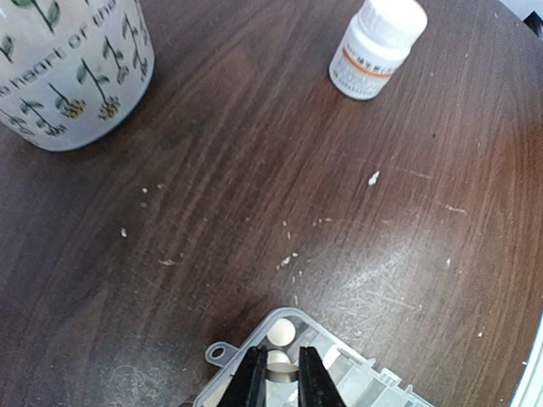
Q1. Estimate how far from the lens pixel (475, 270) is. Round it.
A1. 14 cm.

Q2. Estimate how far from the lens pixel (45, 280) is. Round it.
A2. 11 cm.

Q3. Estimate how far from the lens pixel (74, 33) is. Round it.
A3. 6 cm.

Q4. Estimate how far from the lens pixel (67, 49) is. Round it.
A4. 7 cm.

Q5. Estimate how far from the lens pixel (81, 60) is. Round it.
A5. 7 cm.

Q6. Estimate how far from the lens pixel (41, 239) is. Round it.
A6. 11 cm.

